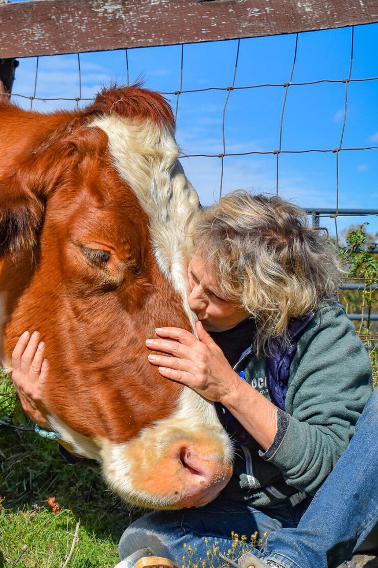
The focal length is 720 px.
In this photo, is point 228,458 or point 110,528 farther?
point 110,528

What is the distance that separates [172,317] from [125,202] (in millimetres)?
503

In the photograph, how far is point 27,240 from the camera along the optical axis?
292cm

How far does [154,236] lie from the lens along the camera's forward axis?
2.92 m

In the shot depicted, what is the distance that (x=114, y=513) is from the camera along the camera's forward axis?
3920 millimetres

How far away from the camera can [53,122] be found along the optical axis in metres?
3.21

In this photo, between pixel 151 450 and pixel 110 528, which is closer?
pixel 151 450

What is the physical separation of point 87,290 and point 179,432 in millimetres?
659

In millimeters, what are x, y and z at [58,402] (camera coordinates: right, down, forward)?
(-542, 489, 3010)

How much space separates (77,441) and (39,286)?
0.67m

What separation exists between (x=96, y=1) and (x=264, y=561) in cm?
353

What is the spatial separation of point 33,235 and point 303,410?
1307 mm

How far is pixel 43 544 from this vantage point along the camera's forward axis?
3367 mm

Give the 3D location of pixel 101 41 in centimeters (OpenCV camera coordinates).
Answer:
(-57, -159, 458)

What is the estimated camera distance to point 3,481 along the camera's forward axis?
167 inches

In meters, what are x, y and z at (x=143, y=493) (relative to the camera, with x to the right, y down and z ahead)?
(-0.17, 0.78, 2.75)

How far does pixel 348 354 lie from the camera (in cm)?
302

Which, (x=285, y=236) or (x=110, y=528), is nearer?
(x=285, y=236)

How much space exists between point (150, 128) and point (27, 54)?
78.2 inches

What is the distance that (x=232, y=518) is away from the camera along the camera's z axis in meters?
3.15

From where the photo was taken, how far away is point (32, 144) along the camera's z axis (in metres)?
3.08
